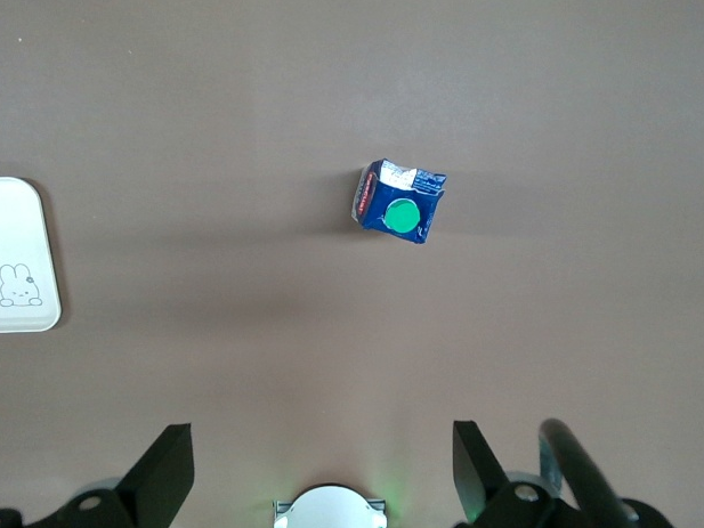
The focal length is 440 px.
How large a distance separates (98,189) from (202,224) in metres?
0.146

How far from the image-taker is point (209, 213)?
615 millimetres

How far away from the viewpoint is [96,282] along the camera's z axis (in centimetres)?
63.1

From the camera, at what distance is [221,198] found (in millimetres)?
611

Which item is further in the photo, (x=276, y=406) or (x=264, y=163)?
(x=276, y=406)

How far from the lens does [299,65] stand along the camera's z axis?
57.5 centimetres

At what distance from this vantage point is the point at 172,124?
0.586 m

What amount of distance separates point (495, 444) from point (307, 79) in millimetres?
629

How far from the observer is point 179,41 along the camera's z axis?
0.563m

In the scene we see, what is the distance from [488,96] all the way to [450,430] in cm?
50.9

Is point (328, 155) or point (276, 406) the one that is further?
point (276, 406)

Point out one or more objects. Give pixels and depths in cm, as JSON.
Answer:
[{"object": "milk", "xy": [399, 205], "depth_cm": 42.1}, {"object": "tray", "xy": [19, 256], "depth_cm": 61.3}]

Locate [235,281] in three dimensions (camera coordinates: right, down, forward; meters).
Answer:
(-0.168, 0.025, 0.639)

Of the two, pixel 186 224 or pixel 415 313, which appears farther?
pixel 415 313

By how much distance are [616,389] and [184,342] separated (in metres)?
0.683

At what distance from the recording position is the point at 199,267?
0.632 meters

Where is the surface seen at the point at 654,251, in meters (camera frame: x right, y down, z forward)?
(0.448, -0.019, 0.649)

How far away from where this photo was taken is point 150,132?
23.11 inches
